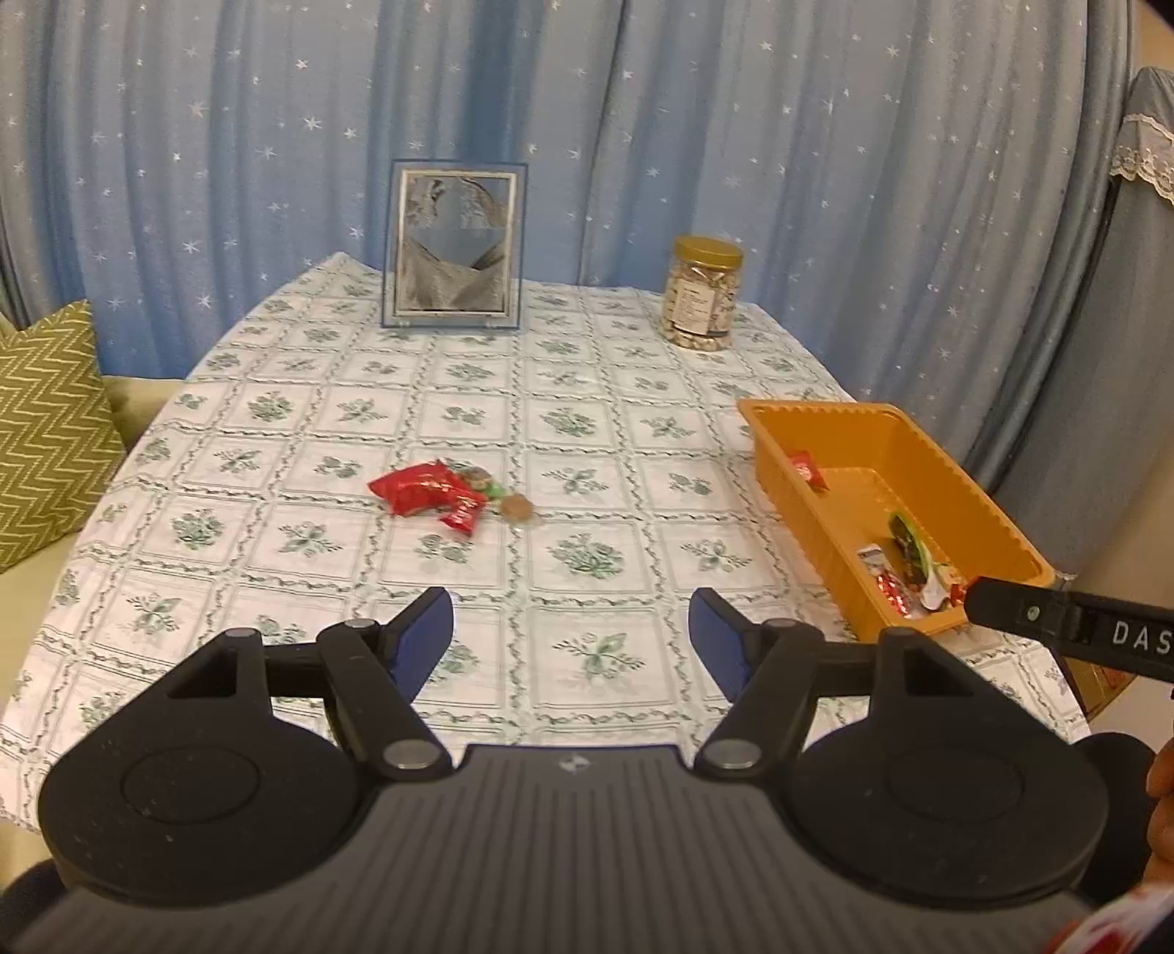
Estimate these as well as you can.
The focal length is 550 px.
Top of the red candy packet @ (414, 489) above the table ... 2.9 cm
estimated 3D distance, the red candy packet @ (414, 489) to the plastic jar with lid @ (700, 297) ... 46.8 cm
